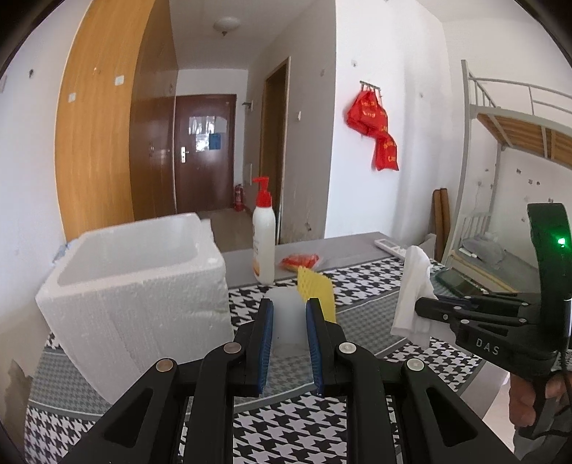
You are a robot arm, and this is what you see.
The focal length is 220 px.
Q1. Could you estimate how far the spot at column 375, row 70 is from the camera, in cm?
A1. 128.4

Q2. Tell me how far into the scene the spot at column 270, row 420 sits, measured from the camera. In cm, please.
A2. 17.3

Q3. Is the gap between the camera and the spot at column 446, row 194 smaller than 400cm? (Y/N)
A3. Y

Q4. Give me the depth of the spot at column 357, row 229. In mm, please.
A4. 1702

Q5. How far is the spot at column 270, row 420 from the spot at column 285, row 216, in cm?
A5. 210.0

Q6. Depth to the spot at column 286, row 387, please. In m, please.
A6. 0.217

